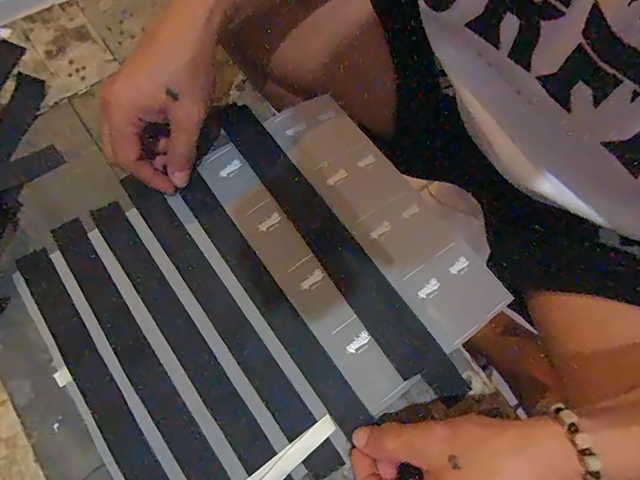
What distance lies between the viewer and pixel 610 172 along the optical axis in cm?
27.0

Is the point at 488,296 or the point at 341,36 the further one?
the point at 341,36

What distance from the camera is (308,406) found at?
307 mm

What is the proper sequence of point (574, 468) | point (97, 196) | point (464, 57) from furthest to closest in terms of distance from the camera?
point (97, 196) > point (464, 57) > point (574, 468)

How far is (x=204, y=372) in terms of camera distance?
0.331 meters

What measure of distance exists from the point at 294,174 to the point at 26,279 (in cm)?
24.2

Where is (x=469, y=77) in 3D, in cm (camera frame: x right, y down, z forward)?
(12.3, -13.3, 32.9)

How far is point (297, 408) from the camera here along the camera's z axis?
310 millimetres

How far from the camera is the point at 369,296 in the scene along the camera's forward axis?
1.075 ft

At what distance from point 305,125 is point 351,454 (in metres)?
0.280

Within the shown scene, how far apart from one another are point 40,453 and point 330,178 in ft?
1.010

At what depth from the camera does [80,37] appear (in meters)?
0.404

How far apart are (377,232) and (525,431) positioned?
176 millimetres

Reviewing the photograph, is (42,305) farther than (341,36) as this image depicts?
No

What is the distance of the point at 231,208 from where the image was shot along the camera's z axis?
13.82 inches

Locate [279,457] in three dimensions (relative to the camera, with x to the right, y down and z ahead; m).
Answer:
(-0.030, 0.159, 0.293)

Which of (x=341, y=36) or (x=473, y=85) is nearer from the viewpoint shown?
(x=473, y=85)

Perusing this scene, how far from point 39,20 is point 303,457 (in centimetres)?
47.6

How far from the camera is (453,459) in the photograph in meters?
0.232

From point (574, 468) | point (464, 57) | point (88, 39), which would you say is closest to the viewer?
point (574, 468)

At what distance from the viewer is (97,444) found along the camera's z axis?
29.7 centimetres

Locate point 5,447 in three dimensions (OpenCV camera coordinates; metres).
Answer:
(-0.231, 0.152, 0.295)

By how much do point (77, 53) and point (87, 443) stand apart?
1.171 feet
